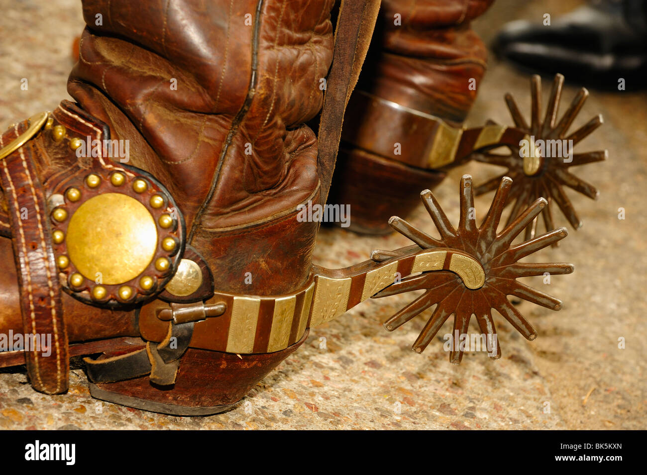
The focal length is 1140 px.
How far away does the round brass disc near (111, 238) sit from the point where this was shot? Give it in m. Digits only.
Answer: 0.455
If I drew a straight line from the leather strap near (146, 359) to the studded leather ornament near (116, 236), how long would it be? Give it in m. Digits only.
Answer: 0.058
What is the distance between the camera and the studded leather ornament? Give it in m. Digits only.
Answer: 0.455
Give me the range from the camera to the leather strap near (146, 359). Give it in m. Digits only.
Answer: 0.479
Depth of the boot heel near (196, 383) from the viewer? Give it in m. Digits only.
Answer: 0.499
